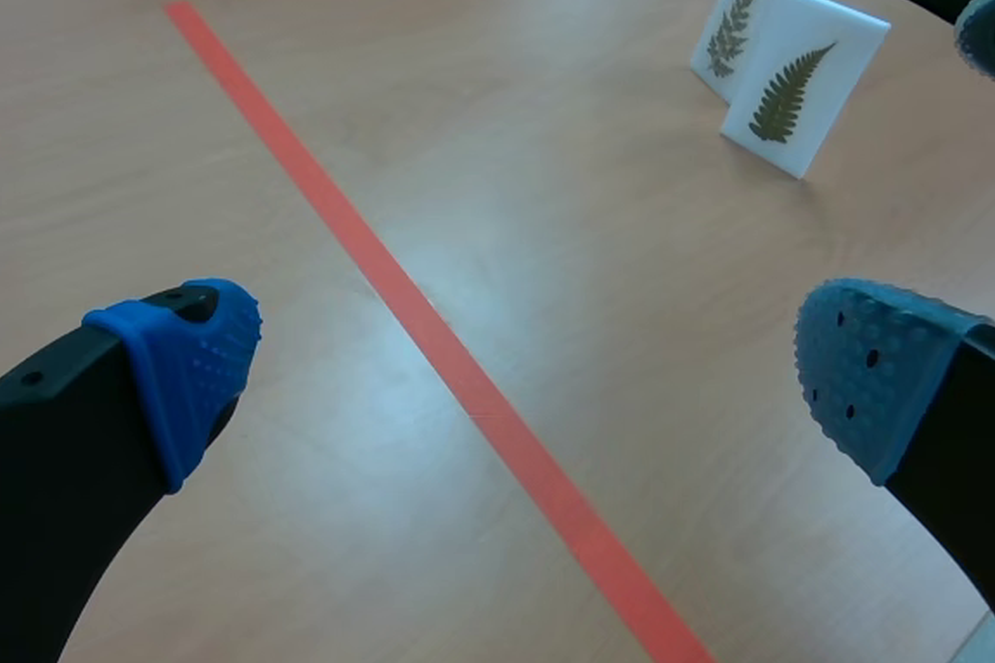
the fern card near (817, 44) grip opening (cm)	6
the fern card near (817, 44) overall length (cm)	10
